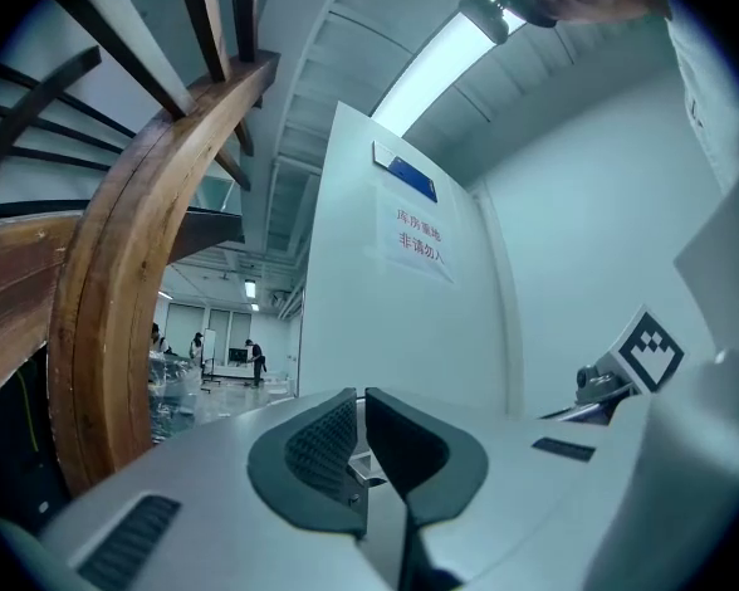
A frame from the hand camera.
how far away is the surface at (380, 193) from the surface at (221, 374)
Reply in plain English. Going straight from the surface at (221, 374) to the surface at (380, 193) covers 562.8 cm.
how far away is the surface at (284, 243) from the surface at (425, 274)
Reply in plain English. Going straight from the surface at (425, 274) to the surface at (284, 243) covers 237.8 cm.
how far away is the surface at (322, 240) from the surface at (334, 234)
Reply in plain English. Going straight from the surface at (334, 234) to the surface at (322, 240) covers 3.3 cm.
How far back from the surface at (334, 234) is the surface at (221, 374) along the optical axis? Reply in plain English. The depth of the surface at (221, 374) minus the depth of the surface at (334, 234) comes out to 354.3 cm.
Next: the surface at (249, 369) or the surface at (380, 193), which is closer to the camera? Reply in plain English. Of the surface at (380, 193) and the surface at (249, 369), the one nearer the lens is the surface at (380, 193).
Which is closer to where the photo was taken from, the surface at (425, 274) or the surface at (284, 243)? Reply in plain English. For the surface at (425, 274) versus the surface at (284, 243), closer to the camera is the surface at (425, 274).
